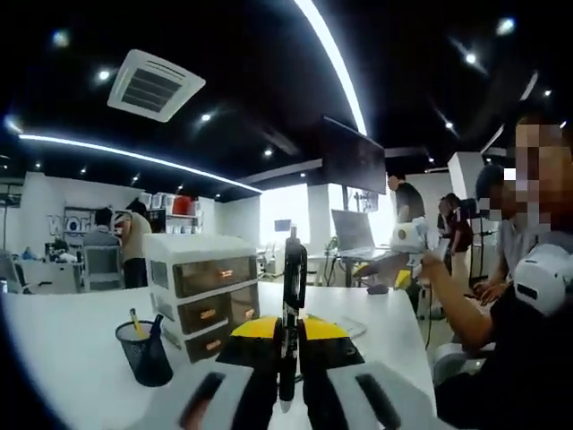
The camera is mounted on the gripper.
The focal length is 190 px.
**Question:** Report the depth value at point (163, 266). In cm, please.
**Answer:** About 27 cm.

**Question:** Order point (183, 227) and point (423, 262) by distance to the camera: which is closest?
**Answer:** Point (423, 262).

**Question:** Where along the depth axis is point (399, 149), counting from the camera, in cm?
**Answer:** About 321 cm.

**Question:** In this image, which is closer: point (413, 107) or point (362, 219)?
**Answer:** Point (362, 219).

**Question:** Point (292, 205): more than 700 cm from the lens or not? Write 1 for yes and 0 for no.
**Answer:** 0

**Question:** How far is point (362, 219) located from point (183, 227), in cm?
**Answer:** About 513 cm.

